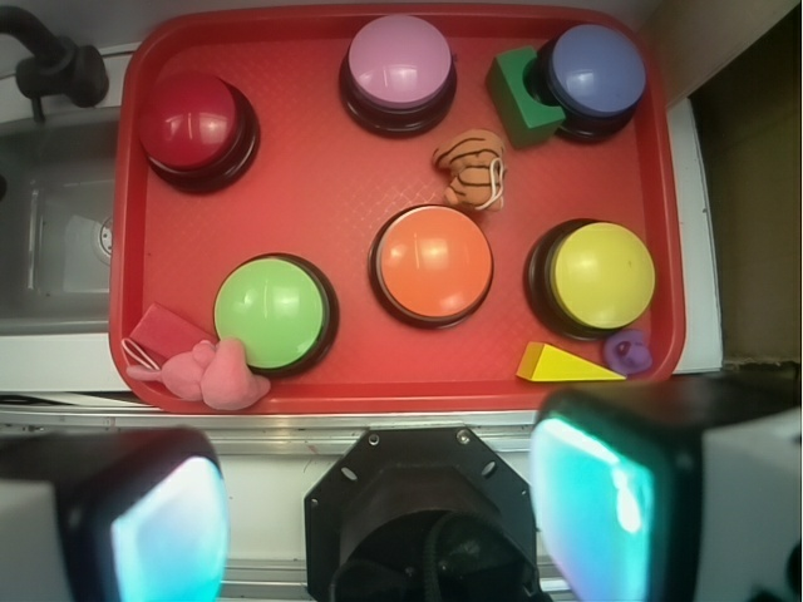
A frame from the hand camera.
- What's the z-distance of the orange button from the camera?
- 264mm
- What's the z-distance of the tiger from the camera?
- 270mm
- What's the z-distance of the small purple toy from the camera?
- 287mm
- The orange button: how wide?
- 79mm
